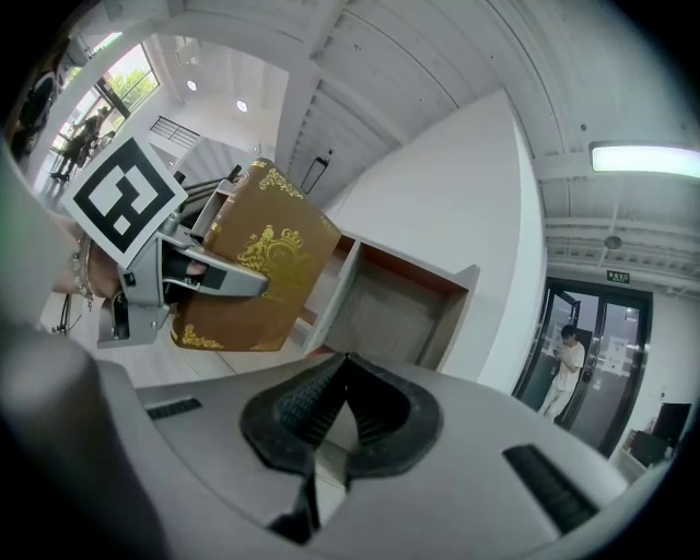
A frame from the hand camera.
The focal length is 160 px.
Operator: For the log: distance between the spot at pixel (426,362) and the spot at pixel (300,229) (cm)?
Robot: Approximately 36 cm.
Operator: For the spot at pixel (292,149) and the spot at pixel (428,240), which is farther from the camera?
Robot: The spot at pixel (292,149).
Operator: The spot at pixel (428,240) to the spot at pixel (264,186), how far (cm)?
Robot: Approximately 63 cm.
